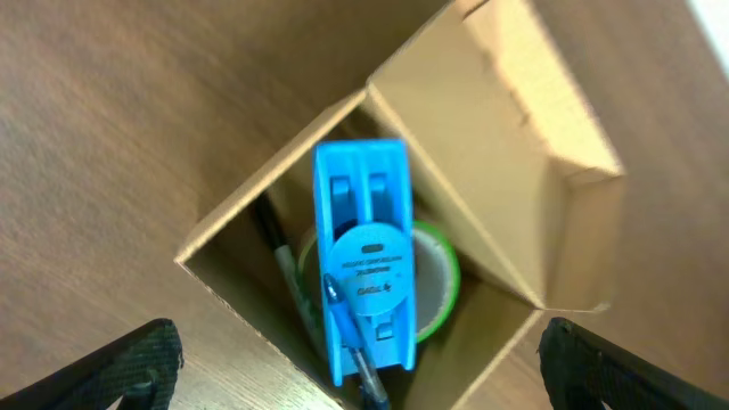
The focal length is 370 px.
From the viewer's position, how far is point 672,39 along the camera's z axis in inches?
15.57

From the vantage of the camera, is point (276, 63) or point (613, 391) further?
point (276, 63)

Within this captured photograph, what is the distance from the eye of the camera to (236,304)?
20.3cm

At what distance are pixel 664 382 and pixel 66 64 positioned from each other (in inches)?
12.86

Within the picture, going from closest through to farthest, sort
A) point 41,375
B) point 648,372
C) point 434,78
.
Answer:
point 648,372, point 434,78, point 41,375

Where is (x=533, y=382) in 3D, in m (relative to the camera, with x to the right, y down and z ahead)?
(0.180, 0.189, 0.393)

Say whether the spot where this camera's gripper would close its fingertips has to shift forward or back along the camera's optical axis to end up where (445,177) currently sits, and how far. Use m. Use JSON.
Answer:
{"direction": "forward", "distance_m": 0.124}

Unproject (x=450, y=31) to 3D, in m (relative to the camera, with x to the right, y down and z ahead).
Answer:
(0.058, -0.120, 0.253)

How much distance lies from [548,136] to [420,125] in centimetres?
15.1

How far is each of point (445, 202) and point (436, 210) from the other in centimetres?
2.2

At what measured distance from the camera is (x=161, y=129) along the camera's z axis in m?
0.260

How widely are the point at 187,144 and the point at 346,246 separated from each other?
14.9cm

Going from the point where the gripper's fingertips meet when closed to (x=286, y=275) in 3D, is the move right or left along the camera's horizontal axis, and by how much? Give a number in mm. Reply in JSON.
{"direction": "left", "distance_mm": 56}

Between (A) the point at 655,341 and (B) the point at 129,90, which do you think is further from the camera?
(A) the point at 655,341

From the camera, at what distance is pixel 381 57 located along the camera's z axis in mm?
301

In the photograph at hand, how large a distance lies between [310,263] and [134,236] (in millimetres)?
126

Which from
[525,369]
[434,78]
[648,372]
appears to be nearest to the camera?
[648,372]

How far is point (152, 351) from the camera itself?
8.3cm

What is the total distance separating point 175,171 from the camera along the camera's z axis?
26.6 cm

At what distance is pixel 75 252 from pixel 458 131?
27.2 cm

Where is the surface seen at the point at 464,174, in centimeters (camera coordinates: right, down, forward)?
(6.1, -1.9, 23.0)

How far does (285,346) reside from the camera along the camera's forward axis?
21.6cm

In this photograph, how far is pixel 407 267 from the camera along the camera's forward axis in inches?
8.47

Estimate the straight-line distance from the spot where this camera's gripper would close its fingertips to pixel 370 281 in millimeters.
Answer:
116

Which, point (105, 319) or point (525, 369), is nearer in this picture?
point (105, 319)

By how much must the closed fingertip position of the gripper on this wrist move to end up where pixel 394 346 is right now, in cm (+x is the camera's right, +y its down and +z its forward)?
(1.9, 5.5, 13.9)

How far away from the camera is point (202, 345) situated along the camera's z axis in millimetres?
286
